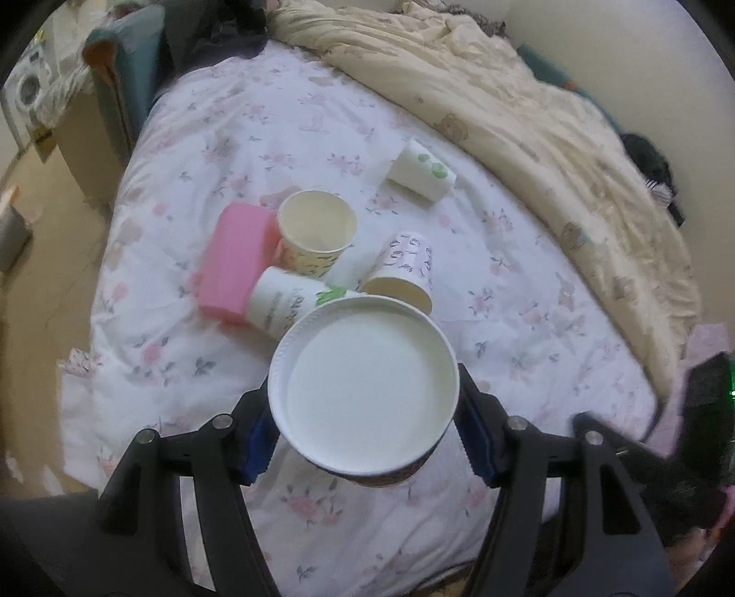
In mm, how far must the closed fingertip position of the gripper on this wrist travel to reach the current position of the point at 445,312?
196

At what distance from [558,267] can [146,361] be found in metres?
0.560

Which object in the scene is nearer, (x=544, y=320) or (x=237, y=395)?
(x=237, y=395)

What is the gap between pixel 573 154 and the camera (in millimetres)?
500

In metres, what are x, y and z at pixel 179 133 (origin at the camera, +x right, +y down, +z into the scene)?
(-0.275, -0.234, 0.293)

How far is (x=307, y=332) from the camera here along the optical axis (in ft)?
0.333

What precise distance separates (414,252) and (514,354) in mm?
185

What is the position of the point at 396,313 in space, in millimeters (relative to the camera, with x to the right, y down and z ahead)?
(10, 7, 103)

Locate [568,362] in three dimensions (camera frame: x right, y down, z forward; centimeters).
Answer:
(28.1, 9.6, 31.9)

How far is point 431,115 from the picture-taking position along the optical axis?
1.455 ft

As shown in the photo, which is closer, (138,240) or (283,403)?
(283,403)

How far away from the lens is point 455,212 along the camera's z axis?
0.394 metres

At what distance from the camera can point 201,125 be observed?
0.315 m

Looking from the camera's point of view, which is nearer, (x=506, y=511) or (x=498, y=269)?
(x=506, y=511)

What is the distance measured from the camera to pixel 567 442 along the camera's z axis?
63mm

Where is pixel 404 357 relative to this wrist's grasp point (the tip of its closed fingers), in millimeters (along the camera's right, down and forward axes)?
(12, -13, -35)

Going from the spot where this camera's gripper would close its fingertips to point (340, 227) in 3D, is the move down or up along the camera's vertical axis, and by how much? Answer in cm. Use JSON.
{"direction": "up", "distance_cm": 9.3}

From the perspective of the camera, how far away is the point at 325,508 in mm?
186

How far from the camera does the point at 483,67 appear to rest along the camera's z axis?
648mm

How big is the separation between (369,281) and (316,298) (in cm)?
5.7

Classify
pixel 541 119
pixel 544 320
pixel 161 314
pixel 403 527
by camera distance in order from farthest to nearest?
pixel 541 119, pixel 544 320, pixel 161 314, pixel 403 527

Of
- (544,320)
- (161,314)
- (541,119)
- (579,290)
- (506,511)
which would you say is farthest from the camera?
(541,119)

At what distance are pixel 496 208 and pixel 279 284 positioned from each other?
35.1 centimetres

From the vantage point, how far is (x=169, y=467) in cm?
6.0

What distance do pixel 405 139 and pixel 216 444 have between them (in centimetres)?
49.8

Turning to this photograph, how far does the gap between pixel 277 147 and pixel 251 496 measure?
41.3 cm

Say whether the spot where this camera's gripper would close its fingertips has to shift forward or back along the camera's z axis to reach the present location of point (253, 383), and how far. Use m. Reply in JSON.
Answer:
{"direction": "forward", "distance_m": 0.090}
